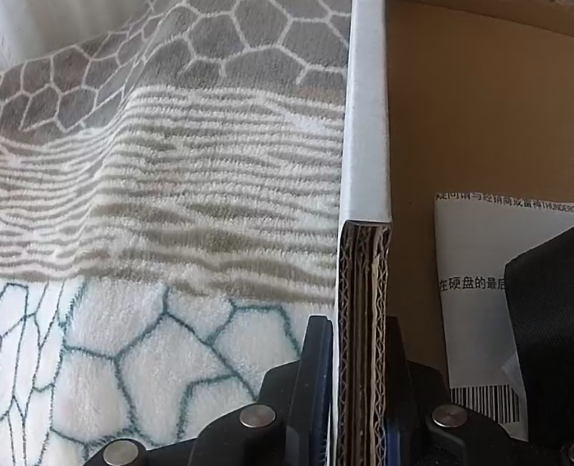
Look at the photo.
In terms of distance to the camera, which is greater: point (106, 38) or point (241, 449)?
Point (106, 38)

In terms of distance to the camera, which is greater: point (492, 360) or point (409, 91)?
Point (409, 91)

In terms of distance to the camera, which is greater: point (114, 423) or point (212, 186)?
Point (212, 186)

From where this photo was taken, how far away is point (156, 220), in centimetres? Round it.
16 cm

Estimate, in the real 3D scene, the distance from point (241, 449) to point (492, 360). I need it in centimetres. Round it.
9 cm

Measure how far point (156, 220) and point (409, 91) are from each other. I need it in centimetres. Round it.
11 cm

